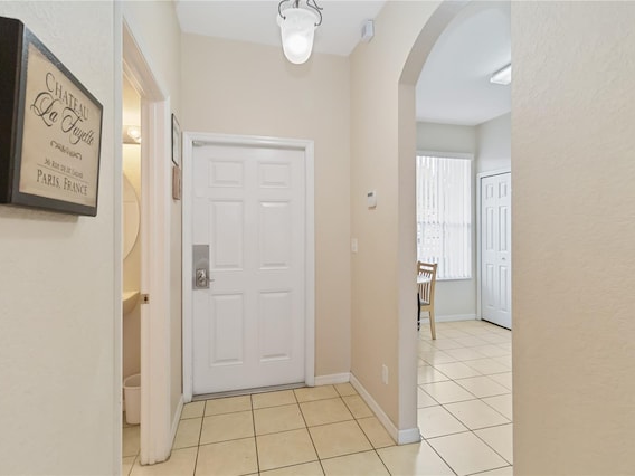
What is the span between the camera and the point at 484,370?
3.09m

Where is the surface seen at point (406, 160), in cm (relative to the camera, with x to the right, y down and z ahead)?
(55, -48, 206)

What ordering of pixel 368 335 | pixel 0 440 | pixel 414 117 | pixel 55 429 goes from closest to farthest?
pixel 0 440
pixel 55 429
pixel 414 117
pixel 368 335

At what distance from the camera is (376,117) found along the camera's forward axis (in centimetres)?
240

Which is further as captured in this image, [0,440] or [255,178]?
[255,178]

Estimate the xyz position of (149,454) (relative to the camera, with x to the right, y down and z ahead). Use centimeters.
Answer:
(-93, 120, 191)

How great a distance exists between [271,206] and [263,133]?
0.59m

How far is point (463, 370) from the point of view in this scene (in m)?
3.10

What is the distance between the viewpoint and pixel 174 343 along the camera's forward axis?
2.35 m

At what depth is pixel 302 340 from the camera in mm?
2879

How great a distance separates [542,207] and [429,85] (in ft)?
9.97

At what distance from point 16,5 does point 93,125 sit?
0.27 metres

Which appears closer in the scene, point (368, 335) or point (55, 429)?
point (55, 429)

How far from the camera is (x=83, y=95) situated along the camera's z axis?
81 centimetres

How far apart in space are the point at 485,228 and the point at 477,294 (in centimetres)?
98

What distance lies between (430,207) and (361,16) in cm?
290

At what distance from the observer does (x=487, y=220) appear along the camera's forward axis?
467 cm

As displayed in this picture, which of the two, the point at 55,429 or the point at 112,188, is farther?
the point at 112,188

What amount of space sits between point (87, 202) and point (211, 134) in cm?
195

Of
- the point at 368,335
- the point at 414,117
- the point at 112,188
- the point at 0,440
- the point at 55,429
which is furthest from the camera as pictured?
the point at 368,335

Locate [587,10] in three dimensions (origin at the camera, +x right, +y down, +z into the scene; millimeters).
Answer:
(727, -612, 874)

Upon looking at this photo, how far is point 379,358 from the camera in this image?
7.70 feet

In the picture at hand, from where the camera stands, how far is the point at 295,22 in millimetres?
1732
